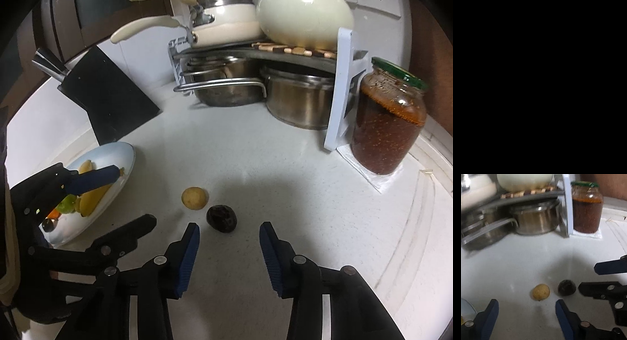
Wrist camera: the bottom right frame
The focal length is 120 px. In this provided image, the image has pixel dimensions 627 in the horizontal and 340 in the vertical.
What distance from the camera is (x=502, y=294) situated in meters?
0.195

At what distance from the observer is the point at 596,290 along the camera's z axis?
0.113 m

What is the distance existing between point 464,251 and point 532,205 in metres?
0.271

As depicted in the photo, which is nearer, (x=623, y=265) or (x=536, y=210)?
(x=623, y=265)

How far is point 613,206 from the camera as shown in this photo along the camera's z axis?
1.267 feet

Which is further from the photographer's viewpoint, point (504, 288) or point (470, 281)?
point (470, 281)

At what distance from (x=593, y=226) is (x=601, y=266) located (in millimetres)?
192

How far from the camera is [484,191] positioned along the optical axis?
0.841ft

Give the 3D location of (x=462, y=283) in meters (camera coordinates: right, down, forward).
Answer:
(-0.189, 0.058, 0.224)

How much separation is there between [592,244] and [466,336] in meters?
0.303

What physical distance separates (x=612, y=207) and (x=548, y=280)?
412 millimetres

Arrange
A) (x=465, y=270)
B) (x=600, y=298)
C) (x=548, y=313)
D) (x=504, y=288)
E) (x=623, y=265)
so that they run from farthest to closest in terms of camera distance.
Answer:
(x=465, y=270) → (x=504, y=288) → (x=548, y=313) → (x=623, y=265) → (x=600, y=298)

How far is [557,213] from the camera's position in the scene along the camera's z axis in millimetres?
339

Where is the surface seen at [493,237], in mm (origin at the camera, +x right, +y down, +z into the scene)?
(-147, -62, 323)

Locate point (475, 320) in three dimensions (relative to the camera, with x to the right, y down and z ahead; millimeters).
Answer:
(-52, 48, 69)

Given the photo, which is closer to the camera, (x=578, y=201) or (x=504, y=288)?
(x=504, y=288)

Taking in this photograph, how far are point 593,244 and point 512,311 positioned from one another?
0.798ft

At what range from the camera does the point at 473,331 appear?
0.059m

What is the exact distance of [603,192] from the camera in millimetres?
334

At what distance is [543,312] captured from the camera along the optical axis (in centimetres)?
16.3

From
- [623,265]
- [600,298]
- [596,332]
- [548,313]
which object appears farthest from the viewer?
[548,313]

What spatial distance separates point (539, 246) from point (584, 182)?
0.213 m

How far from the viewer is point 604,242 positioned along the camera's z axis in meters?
0.289
